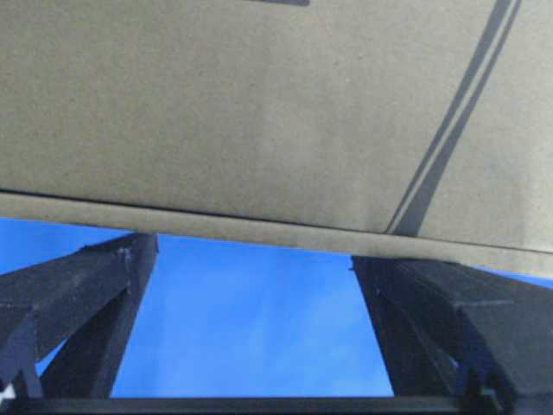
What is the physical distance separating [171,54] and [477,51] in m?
0.064

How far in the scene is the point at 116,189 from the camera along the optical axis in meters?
0.116

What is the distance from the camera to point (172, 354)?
357 mm

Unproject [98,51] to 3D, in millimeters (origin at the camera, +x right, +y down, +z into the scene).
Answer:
(-34, -31, 112)

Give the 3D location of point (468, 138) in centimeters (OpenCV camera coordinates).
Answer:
(4.4, -1.4, 11.9)

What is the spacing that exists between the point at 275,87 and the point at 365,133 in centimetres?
2.2

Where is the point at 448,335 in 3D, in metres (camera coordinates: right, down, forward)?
(0.031, 0.023, 0.094)

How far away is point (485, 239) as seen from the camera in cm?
12.3

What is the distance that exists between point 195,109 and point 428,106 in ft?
0.162

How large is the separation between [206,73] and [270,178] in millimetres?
26

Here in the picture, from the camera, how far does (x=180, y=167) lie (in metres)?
0.116

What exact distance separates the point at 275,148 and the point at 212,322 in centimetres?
25.9

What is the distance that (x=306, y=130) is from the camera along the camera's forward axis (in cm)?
11.6

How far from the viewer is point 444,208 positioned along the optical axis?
121 millimetres

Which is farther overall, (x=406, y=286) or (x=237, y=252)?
(x=237, y=252)

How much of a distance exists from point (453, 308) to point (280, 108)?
2.07 inches

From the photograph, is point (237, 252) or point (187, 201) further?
point (237, 252)

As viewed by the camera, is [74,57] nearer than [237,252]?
Yes

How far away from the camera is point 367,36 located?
114mm

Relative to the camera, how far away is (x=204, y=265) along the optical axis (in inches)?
13.94

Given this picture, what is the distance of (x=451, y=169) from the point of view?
120 millimetres
